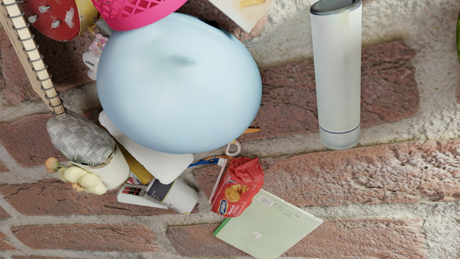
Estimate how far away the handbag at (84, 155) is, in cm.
63.9
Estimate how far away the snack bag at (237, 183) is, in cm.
70.6
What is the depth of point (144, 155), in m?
0.644
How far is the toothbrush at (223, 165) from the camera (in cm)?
74.4
